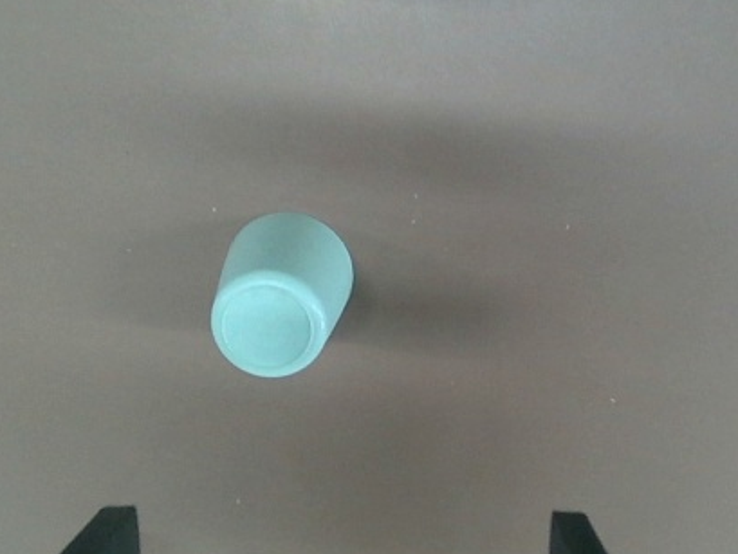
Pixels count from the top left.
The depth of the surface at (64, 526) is 48.9 centimeters.
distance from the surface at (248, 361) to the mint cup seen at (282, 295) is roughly 4.2 centimeters
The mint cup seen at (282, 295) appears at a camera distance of 33.4 centimeters.
